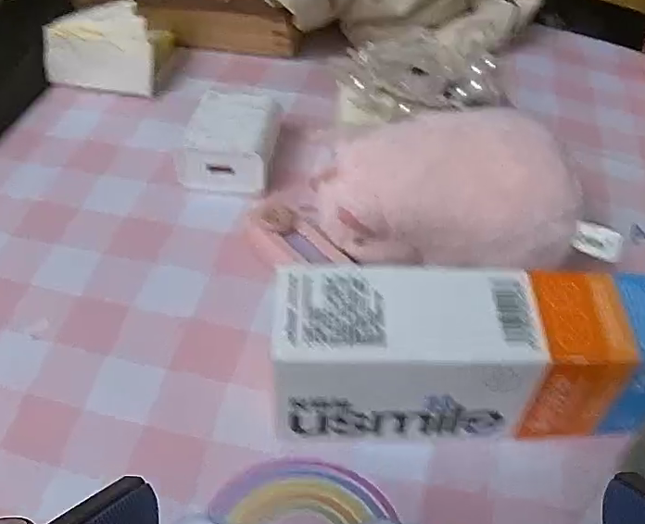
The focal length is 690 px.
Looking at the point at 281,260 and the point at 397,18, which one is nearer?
the point at 281,260

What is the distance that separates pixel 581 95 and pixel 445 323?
287 mm

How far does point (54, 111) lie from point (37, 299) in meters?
0.154

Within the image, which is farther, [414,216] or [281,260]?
[281,260]

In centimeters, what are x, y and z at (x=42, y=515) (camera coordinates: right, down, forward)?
(-10.3, 8.8, 22.2)

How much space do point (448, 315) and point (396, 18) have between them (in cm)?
27.3

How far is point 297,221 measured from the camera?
1.016 ft

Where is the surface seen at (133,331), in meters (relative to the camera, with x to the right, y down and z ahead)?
(-0.079, 0.028, 0.282)

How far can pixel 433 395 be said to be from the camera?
0.229m

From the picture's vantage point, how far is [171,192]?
1.134 feet

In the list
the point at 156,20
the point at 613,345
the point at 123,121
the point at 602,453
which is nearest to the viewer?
the point at 613,345

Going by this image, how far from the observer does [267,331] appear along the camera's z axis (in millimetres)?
286

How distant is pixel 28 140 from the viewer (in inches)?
14.74

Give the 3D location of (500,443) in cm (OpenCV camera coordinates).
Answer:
(6.8, 6.9, 25.2)

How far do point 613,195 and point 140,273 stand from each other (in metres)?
0.255

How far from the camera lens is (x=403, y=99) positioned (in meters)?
0.318

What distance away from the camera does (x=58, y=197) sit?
0.341m

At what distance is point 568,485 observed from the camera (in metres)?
0.240

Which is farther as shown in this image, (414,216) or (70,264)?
(70,264)

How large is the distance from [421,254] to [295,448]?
0.095m

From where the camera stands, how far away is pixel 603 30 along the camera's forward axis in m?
0.549

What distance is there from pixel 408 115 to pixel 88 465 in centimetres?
20.6

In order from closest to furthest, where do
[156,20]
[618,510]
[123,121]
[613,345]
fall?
[618,510] → [613,345] → [123,121] → [156,20]
